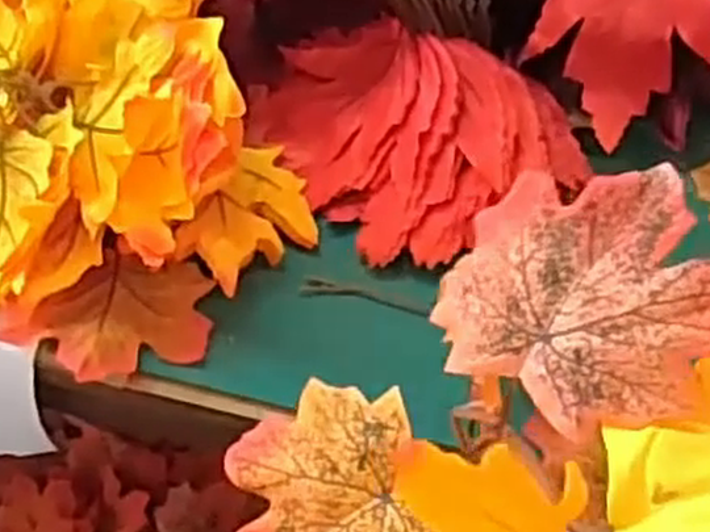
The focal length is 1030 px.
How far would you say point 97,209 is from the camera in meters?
0.434

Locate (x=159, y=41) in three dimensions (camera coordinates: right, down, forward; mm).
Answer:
(-84, -96, 442)

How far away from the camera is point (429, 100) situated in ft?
1.533

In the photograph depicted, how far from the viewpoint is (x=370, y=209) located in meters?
0.472

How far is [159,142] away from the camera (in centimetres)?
45.1

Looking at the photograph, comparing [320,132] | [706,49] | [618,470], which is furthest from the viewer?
[320,132]

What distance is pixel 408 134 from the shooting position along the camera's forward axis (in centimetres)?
47.1

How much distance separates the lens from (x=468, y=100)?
0.467 m

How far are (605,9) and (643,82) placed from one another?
0.038 metres

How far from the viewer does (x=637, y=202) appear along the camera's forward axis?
294 mm

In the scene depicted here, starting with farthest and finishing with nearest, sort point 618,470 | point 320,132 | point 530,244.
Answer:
point 320,132
point 530,244
point 618,470

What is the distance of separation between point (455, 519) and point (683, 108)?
306 mm

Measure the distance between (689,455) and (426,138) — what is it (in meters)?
0.233

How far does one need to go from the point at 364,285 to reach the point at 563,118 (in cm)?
12.7

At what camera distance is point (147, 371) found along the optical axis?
1.457 ft

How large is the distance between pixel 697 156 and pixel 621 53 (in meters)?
0.068

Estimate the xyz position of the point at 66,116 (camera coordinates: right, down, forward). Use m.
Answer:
(-0.128, -0.067, 0.459)

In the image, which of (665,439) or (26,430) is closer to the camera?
(665,439)

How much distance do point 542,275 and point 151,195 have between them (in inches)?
8.29

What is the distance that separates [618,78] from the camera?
0.466m

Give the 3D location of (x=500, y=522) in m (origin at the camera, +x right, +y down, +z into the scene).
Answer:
(0.032, 0.057, 0.228)

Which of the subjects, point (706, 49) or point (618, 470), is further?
point (706, 49)

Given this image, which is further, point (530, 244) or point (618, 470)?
point (530, 244)
